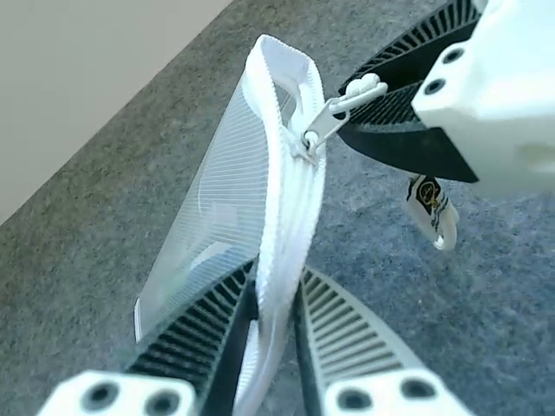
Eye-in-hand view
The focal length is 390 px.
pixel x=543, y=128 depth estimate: 8.0 centimeters.
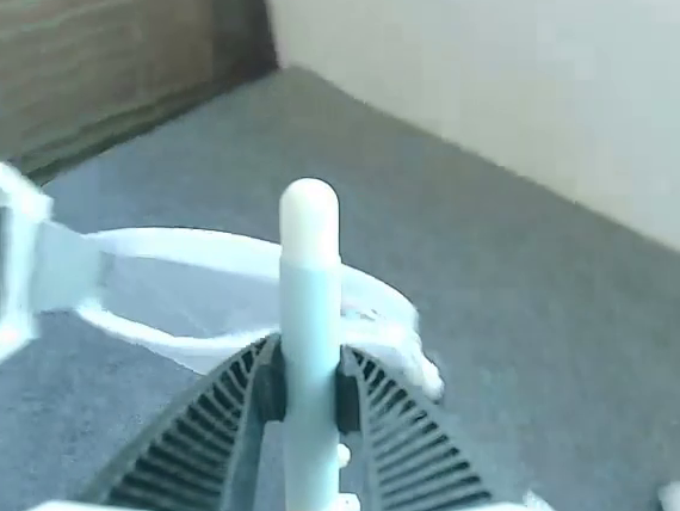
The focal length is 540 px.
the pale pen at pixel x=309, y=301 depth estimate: 11.9 centimeters.
